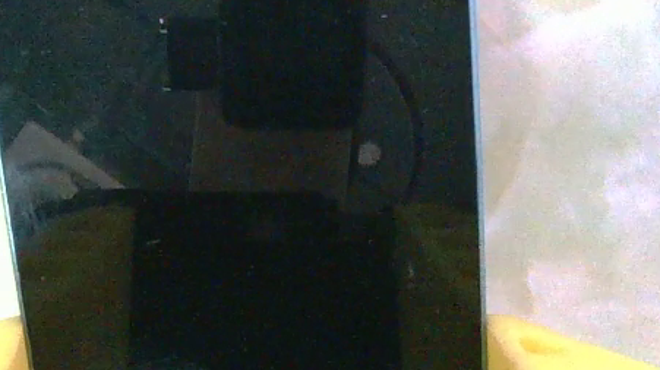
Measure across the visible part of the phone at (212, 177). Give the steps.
True span ≈ 6.9 cm
Endpoints: (5, 190), (477, 161)
Apparent span = √((477 − 5)² + (190 − 161)²) = 473 px
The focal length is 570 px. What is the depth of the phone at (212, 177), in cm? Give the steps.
Distance = focal length × true span / apparent span = 570 × 6.9 / 473 = 8.3 cm
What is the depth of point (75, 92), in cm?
8.2
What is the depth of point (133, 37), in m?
0.081
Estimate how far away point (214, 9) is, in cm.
8.0
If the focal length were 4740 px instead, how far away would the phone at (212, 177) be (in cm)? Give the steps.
Distance = focal length × true span / apparent span = 4740 × 6.9 / 473 = 69.1 cm
